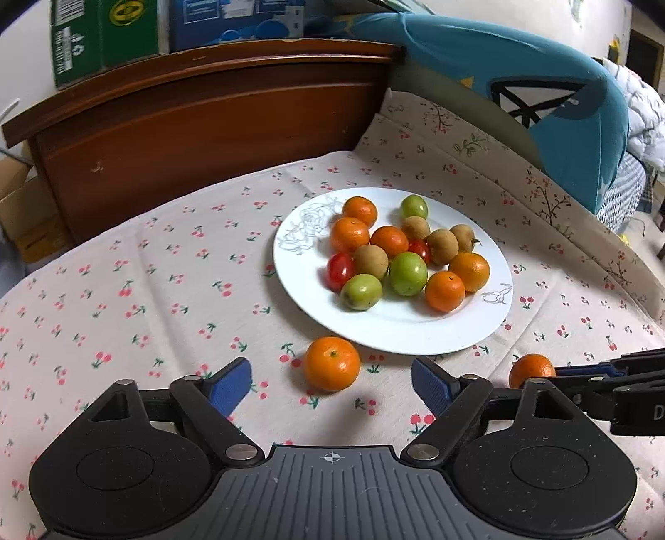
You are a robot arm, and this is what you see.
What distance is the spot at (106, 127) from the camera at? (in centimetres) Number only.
22.0

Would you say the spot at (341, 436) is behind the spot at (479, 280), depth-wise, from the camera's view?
no

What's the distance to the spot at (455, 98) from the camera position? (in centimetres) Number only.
30.4

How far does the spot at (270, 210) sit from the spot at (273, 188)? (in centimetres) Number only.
4.6

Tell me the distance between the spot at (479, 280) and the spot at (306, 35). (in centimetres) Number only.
51.3

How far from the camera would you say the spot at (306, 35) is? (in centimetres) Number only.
42.0

